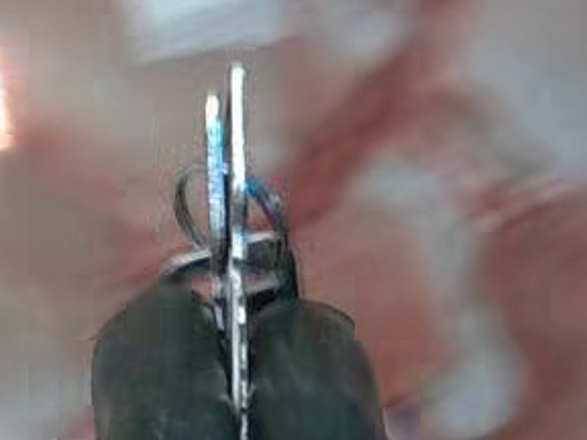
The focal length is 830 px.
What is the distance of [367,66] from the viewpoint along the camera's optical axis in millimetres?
172

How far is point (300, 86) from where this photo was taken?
0.579 feet

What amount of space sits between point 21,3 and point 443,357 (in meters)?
0.12

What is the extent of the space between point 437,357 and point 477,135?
0.05 m

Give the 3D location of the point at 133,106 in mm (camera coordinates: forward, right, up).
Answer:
(187, -37, 26)

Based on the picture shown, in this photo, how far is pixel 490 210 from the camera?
0.18 meters

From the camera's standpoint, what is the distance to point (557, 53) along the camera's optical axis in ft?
0.53

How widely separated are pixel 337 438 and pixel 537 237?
12.1cm

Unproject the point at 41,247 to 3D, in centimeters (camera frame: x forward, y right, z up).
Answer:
(21.0, -6.6, -0.7)

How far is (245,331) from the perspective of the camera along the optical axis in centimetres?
8.6

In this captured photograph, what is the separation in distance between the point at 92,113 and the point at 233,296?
11.6cm

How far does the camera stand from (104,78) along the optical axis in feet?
0.61

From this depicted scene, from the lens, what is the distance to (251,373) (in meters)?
0.08

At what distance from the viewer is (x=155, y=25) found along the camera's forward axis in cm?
17.8

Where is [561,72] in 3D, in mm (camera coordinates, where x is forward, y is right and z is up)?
(163, 48, 27)

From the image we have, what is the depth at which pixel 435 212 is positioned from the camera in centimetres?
18.0

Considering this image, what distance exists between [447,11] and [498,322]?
67 mm

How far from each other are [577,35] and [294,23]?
5.2 centimetres
